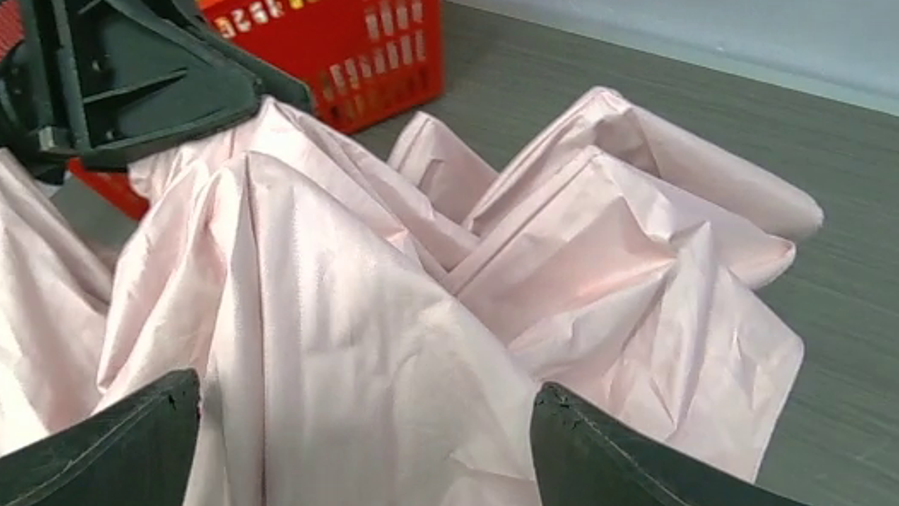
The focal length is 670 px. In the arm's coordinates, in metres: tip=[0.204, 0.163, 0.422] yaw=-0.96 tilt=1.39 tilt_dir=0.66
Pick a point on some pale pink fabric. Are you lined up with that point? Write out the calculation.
Pale pink fabric: at (373, 334)
Spot straight below the gripper: (381, 418)
Error right in the image ~ 0.001 m
Error up in the image ~ 0.017 m
Image right, in the arm's axes = (cos(yaw), sin(yaw)) = (cos(-0.96), sin(-0.96)) = (0.574, -0.819)
Image up, in the arm's axes = (-sin(yaw), cos(yaw)) = (0.819, 0.574)
Move = error right * image right + error up * image up = 0.001 * (0.574, -0.819) + 0.017 * (0.819, 0.574) = (0.014, 0.009) m
Target = tip + move = (0.204, 0.163) + (0.014, 0.009) = (0.218, 0.172) m
Distance to move = sqrt(0.014**2 + 0.009**2) = 0.017 m
Lined up (within 0.02 m)? 0.017 < 0.02, so yes
